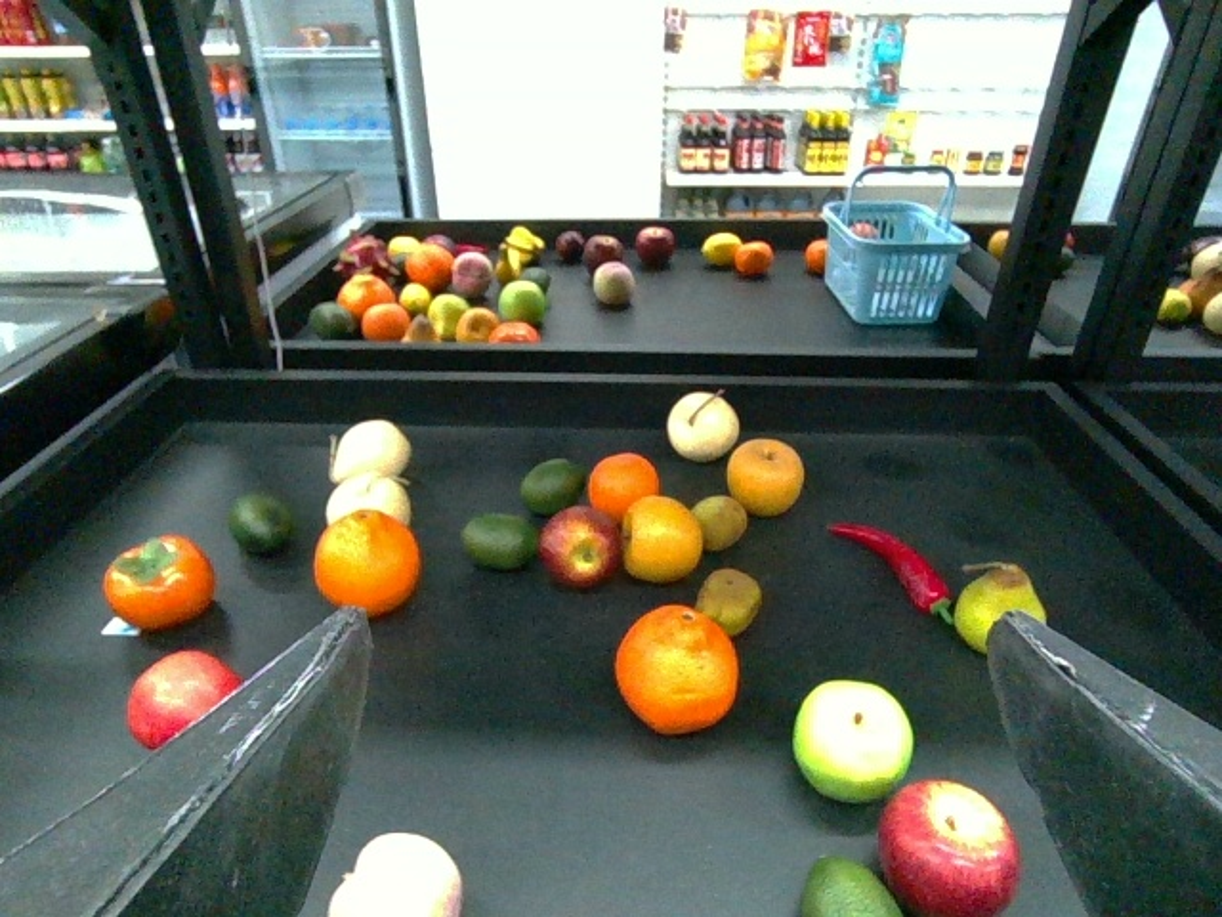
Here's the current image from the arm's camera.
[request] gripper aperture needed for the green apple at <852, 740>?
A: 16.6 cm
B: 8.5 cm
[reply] B
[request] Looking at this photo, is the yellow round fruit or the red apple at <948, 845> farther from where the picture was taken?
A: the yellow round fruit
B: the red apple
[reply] A
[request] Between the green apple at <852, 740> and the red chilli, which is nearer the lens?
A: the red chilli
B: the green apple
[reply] B
